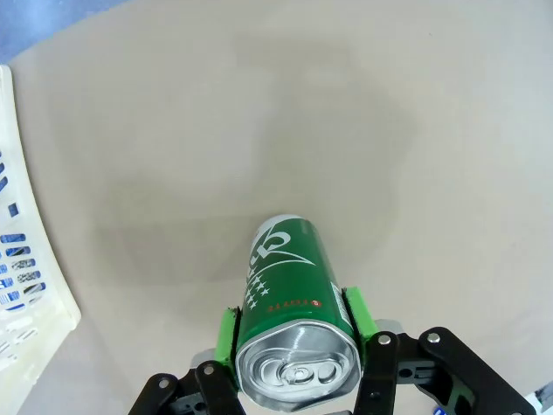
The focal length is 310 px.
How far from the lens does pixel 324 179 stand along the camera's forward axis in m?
0.221

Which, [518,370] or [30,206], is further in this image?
[518,370]

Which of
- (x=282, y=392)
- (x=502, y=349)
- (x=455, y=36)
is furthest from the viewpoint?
(x=502, y=349)

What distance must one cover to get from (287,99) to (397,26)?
3.73 inches

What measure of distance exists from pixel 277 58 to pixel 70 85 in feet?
0.507

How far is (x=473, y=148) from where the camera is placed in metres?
0.214

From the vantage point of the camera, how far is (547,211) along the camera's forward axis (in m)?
0.234

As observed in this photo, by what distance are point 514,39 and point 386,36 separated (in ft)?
0.433

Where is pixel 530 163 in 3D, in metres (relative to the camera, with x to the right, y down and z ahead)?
(0.229, -0.043, 0.218)

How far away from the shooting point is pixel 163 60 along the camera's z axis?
0.620 feet

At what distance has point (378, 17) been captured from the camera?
0.596 feet

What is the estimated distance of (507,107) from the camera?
0.669ft

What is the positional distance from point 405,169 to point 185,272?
0.627 ft

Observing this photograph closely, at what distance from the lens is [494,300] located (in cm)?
27.0

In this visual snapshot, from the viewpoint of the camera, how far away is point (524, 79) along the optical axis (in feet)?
0.652

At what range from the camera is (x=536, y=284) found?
26.5 centimetres

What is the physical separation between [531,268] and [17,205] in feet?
1.618

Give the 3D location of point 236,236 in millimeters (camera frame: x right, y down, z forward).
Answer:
(-30, 22, 236)

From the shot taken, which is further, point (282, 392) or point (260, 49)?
point (260, 49)

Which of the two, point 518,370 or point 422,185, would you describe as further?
point 518,370

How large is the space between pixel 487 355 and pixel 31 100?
0.546m

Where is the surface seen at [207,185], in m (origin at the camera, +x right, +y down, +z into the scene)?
(-0.049, -0.016, 0.221)

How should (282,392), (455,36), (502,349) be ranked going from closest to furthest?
(282,392), (455,36), (502,349)
